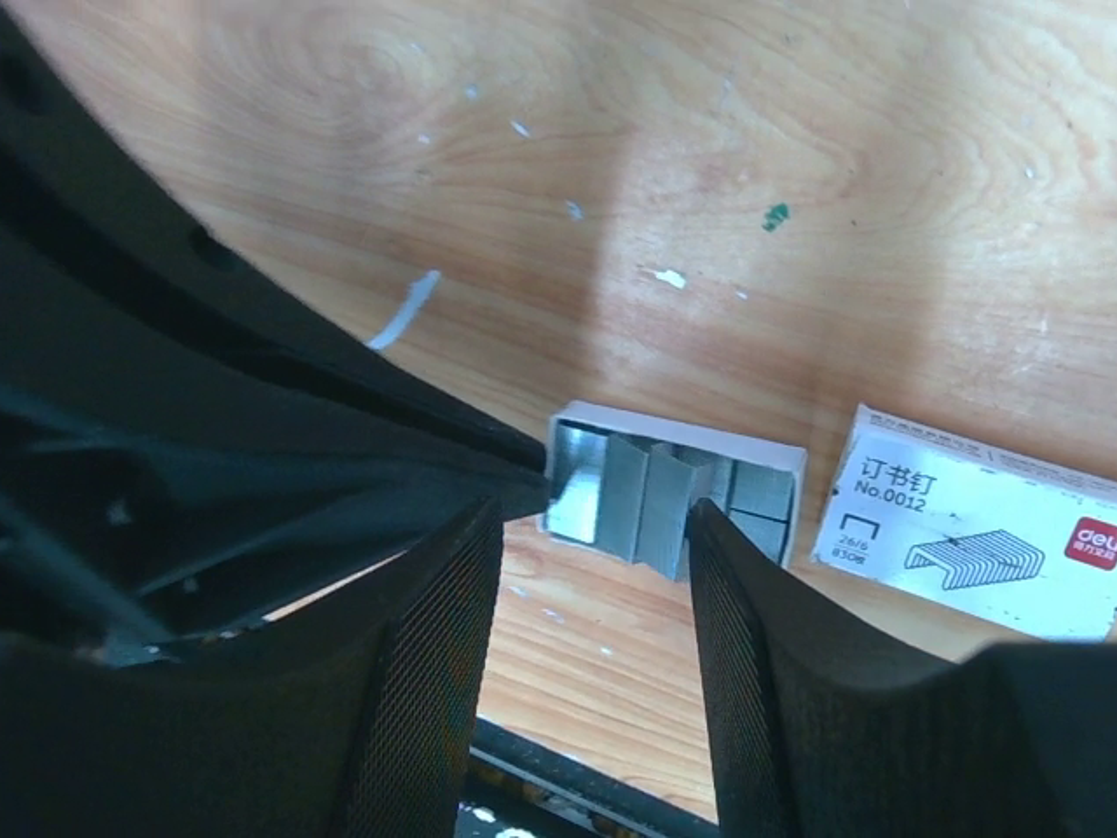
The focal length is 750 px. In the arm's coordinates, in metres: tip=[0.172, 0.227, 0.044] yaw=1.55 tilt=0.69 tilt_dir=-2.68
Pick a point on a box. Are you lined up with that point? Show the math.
Box: pixel (960, 522)
Spot straight below the gripper: (619, 488)
Offset right in the image ≈ 0.068 m
Offset up in the image ≈ 0.002 m
Image right, in the arm's axes = (cos(yaw), sin(yaw)) = (cos(1.55), sin(1.55)) = (0.021, 1.000)
Image up, in the arm's axes = (-sin(yaw), cos(yaw)) = (-1.000, 0.021)
Move = offset right · image right + offset up · image up = 0.068 · (0.021, 1.000) + 0.002 · (-1.000, 0.021) = (-0.001, 0.068) m
Goal = tip + move = (0.172, 0.227) + (-0.001, 0.068) = (0.171, 0.295) m
Distance to move = √((-0.001)² + 0.068²) = 0.068 m
Lined up (within 0.02 m)? 0.068 ≥ 0.02, so no
